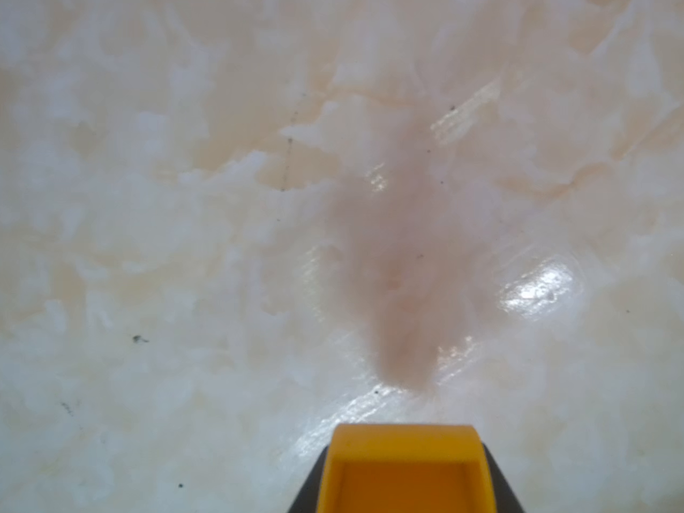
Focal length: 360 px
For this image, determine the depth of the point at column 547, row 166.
0.110 m.

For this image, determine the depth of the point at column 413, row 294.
0.129 m.

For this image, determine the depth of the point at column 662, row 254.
0.108 m.

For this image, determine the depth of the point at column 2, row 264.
0.157 m.

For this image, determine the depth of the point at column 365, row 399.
0.142 m.

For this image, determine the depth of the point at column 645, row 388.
0.119 m.

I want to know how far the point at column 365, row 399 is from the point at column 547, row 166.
0.105 m.

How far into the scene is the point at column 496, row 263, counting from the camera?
0.120 m.

